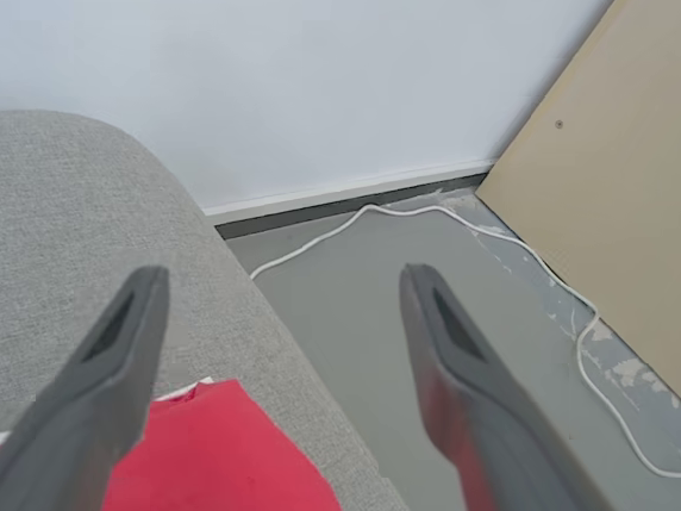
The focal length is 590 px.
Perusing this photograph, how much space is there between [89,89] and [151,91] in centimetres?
6.0

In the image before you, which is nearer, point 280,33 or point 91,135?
point 91,135

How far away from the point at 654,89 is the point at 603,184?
0.15 m

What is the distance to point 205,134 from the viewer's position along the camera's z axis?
626mm

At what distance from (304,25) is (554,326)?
569 millimetres

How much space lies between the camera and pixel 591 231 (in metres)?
0.94

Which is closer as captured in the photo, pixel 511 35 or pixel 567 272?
pixel 511 35

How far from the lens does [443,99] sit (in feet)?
2.71

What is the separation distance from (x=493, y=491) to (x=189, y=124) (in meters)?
0.58

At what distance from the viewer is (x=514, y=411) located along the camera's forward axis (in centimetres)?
7.8

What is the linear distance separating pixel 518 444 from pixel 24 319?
9.67 inches

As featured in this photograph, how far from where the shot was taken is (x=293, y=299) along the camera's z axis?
73.8cm

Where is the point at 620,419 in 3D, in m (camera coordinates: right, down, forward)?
(0.367, 0.214, 0.809)

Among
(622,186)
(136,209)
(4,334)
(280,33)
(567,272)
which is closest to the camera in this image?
(4,334)

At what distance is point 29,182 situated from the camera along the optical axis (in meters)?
0.32

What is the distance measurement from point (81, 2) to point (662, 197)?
2.579ft

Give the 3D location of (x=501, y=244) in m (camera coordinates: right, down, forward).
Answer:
(0.260, -0.019, 0.971)

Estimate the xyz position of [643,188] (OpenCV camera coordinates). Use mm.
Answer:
(436, -98, 871)

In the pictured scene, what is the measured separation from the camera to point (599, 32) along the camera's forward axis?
2.834 feet

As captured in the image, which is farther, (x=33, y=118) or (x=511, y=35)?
(x=511, y=35)

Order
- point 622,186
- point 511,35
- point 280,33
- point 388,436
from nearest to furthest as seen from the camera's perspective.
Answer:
1. point 280,33
2. point 388,436
3. point 511,35
4. point 622,186

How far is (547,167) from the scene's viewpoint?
97.9 centimetres

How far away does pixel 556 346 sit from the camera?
86.1 cm
